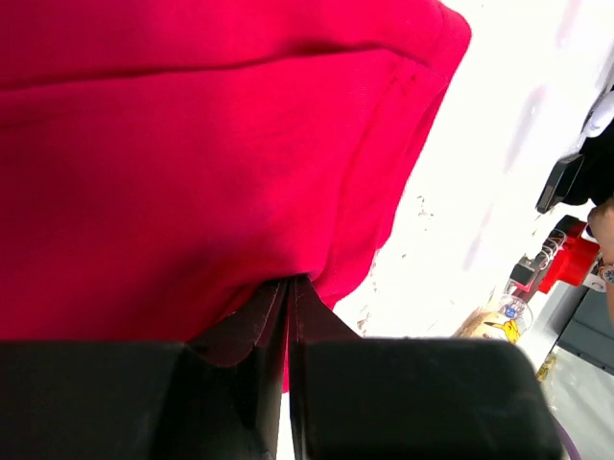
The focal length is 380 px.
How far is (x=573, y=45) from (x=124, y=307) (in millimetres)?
410

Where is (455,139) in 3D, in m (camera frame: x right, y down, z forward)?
(0.090, -0.057, 0.220)

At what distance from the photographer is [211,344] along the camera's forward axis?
0.252ft

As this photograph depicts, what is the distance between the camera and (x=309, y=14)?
10.9cm

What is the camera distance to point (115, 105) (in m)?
0.083

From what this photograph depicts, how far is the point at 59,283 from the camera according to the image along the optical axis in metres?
0.089

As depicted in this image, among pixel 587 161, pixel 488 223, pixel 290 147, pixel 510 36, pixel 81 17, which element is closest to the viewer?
pixel 81 17

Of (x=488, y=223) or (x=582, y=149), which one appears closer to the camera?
(x=488, y=223)

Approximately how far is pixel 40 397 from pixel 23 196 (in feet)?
0.209

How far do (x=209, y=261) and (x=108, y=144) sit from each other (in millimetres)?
47

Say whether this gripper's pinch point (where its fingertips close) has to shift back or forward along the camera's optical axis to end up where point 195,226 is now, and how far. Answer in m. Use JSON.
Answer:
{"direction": "back", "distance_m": 0.040}

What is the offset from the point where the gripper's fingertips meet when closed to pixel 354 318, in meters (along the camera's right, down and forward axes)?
(0.036, 0.032, 0.073)

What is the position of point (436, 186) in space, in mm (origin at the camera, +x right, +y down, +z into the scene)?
(81, -30, 228)

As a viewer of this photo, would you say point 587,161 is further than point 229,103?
Yes

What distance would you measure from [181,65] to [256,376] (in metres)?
0.074

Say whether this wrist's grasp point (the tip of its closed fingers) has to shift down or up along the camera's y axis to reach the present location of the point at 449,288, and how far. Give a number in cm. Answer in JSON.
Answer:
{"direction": "down", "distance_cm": 3.5}

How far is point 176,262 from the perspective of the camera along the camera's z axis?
11.0cm

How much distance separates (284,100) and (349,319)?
0.463ft

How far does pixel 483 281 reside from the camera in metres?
0.486

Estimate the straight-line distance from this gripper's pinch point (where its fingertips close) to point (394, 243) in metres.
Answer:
0.092

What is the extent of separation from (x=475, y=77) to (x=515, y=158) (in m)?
0.172

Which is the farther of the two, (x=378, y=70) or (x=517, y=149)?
(x=517, y=149)

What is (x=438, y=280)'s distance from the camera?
1.065 feet

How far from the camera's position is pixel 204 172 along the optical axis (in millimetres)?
105

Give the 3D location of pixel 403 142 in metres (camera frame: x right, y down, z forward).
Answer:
(0.044, -0.041, 0.163)

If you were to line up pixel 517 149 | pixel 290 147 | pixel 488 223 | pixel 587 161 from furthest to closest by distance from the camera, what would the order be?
pixel 587 161 > pixel 488 223 > pixel 517 149 > pixel 290 147

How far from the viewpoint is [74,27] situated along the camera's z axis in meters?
0.072
